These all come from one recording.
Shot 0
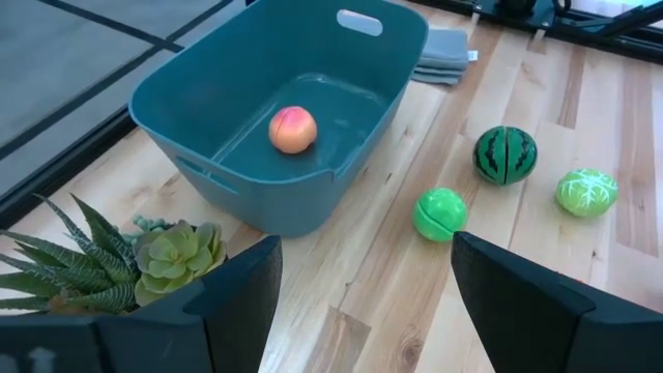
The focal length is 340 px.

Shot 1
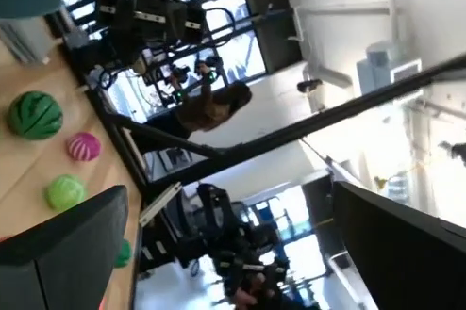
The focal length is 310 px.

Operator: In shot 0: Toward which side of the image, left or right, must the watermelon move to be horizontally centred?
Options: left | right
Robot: left
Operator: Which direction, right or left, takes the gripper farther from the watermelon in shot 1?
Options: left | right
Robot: right
